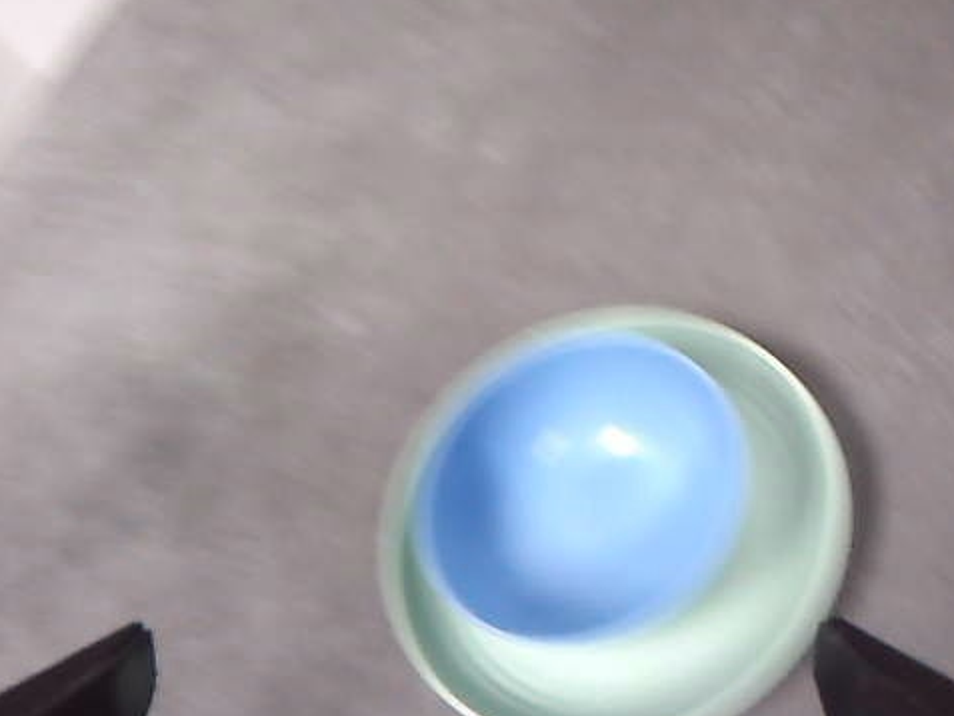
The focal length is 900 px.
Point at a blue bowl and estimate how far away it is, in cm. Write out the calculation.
Pixel: (581, 491)
Endpoints: (419, 485), (747, 485)
Apparent size = 747 - 419 = 328 px
Actual size ~ 14.0 cm
Depth = focal length * actual size / apparent size = 900 * 14.0 / 328 = 38.4 cm
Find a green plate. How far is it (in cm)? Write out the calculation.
Pixel: (643, 691)
Endpoints: (448, 701), (783, 366)
Apparent size = sqrt((783 - 448)**2 + (701 - 366)**2) = 474 px
Actual size ~ 20.0 cm
Depth = focal length * actual size / apparent size = 900 * 20.0 / 474 = 38.0 cm
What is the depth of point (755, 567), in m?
0.374
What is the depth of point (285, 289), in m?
0.572
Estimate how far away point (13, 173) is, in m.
0.790
